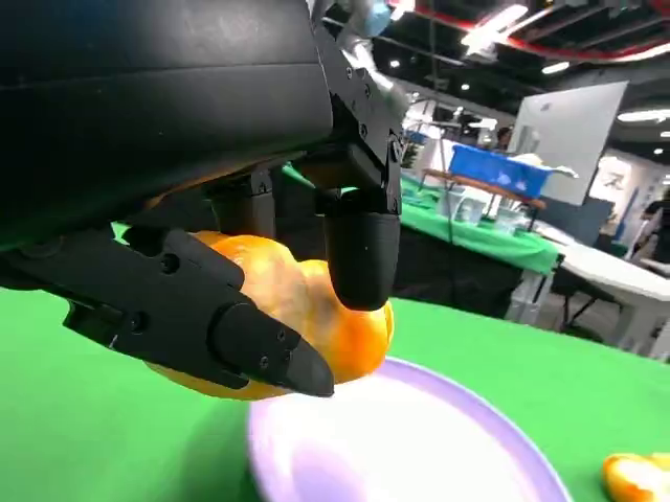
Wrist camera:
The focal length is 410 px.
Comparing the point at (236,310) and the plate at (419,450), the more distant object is the plate at (419,450).
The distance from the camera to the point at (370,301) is 142 mm.
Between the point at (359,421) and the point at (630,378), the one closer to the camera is the point at (359,421).
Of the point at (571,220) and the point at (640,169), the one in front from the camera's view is the point at (571,220).
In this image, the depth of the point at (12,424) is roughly 218 mm.
